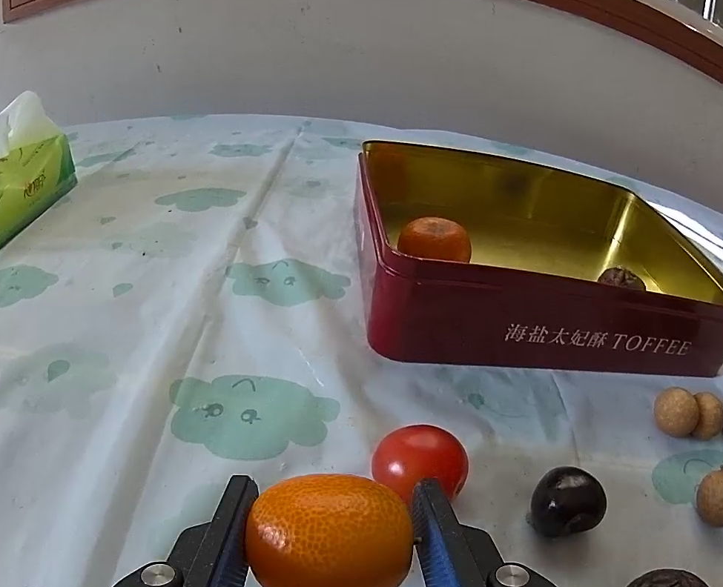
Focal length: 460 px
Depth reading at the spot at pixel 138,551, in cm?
11.5 centimetres
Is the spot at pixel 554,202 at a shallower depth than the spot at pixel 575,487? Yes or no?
no
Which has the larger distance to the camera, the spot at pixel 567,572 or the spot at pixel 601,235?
the spot at pixel 601,235
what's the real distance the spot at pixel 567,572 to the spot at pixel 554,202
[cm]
29.8 centimetres
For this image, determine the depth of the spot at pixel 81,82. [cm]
62.9 centimetres
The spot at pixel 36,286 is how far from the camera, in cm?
22.5 centimetres
